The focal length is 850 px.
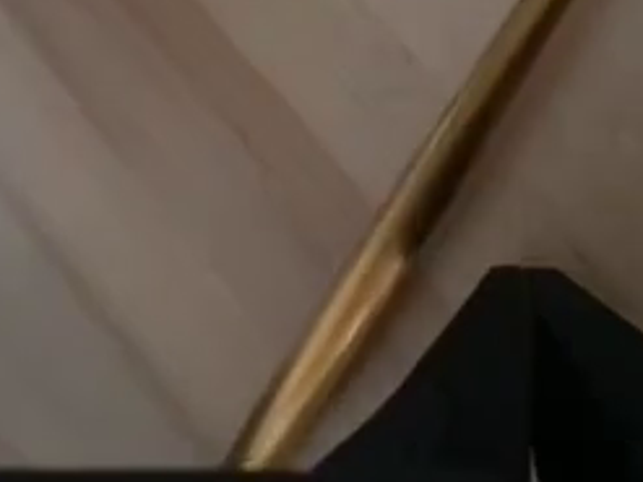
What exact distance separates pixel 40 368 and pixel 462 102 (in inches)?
3.36

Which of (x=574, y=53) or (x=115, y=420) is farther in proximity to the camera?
(x=115, y=420)

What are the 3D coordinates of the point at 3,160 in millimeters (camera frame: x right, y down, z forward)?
(-49, -13, 143)

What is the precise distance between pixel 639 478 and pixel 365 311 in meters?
0.055

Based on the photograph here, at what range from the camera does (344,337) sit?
113 millimetres

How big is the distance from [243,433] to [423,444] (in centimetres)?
6.6

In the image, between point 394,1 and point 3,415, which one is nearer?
point 394,1

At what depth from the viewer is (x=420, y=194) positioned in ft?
0.355

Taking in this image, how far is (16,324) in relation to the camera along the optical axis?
0.149m

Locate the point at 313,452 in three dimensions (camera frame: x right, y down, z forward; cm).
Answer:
(0.0, 2.9, 12.1)

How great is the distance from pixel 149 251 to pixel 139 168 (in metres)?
0.012

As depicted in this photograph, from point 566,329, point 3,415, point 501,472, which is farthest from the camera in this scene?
point 3,415

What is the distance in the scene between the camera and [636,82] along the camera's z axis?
0.306 ft

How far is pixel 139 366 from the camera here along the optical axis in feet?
0.448

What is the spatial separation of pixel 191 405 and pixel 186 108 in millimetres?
43

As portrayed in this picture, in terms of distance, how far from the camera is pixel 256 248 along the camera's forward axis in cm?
12.1

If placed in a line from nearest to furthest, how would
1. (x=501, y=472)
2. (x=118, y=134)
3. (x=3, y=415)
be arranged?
(x=501, y=472)
(x=118, y=134)
(x=3, y=415)

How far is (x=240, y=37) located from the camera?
0.385ft

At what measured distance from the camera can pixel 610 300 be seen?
0.101 metres

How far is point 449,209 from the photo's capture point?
0.354 feet

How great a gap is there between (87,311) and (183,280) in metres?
0.020

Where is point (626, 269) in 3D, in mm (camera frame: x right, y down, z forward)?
(37, 4, 99)

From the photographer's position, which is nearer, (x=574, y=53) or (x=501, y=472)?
(x=501, y=472)
